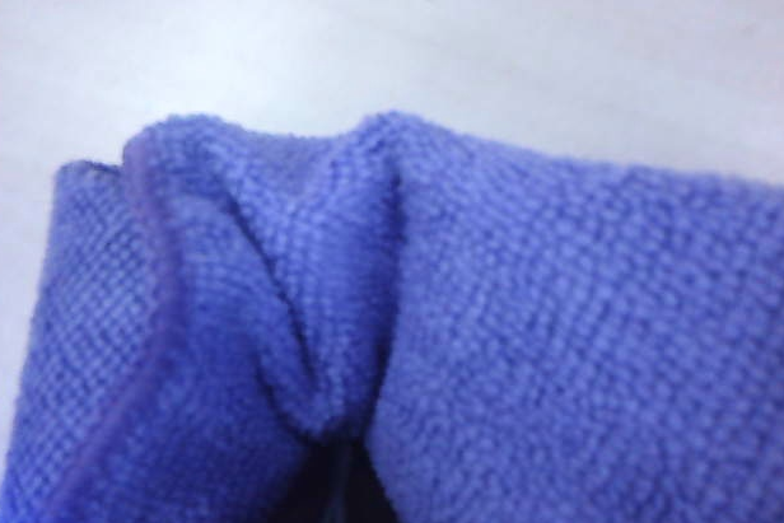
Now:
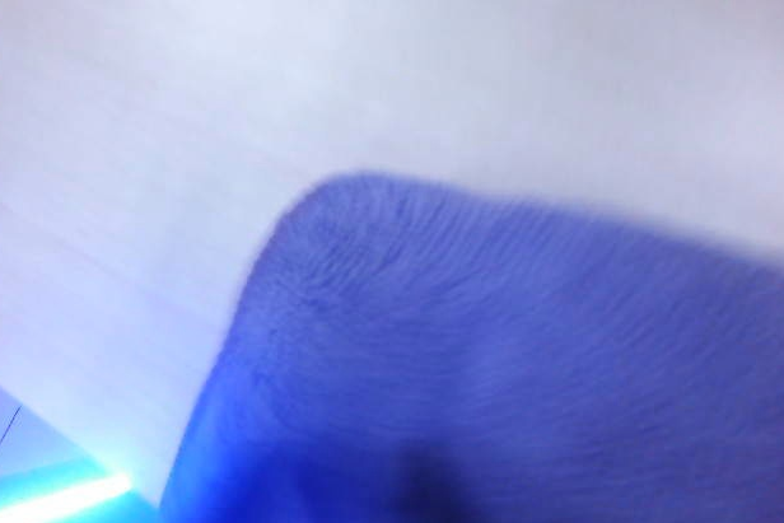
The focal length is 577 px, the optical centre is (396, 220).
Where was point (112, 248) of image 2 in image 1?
out of view
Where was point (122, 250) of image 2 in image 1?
out of view
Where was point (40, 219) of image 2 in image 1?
out of view
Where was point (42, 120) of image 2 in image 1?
out of view
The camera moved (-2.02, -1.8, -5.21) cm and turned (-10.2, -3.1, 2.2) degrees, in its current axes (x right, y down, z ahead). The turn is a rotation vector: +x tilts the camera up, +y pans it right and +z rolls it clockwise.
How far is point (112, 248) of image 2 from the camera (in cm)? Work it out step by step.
Match in image 1: out of view, so can't triangulate
Depth: about 17.8 cm
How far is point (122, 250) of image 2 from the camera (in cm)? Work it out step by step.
Match in image 1: out of view, so can't triangulate
Depth: about 17.7 cm
